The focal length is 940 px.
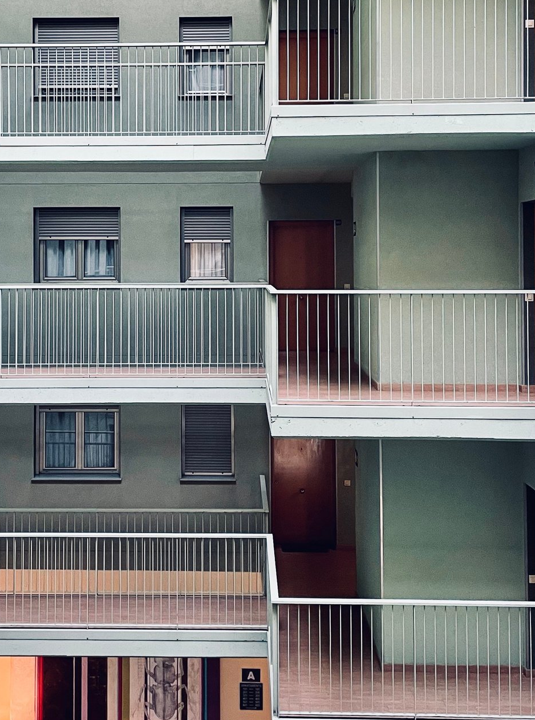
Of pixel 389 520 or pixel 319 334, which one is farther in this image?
pixel 319 334

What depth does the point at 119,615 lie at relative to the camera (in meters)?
10.0

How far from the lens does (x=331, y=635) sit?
9.88 m

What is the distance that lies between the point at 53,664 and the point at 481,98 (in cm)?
959

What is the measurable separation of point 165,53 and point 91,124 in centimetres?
148

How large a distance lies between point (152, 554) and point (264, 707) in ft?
9.51

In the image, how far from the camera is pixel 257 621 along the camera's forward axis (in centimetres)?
997

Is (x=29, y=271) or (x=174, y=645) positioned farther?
(x=29, y=271)

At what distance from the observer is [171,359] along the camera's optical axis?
12747 mm

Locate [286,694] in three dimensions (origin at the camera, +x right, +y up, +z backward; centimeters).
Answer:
(14, -292, -868)

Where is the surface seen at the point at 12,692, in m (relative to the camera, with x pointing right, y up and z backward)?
(-3.56, -4.59, -13.34)

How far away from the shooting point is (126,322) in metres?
12.8

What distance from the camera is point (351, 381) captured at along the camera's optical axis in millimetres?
10090

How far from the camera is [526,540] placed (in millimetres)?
9404

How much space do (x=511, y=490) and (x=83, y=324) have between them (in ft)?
20.0

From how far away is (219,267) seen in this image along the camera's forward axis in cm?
1337

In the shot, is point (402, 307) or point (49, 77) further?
point (49, 77)

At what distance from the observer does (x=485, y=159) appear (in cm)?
935

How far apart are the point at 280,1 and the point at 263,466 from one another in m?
6.59

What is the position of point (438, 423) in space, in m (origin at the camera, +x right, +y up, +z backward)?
(1.48, -0.54, -8.42)

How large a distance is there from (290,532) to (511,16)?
783cm
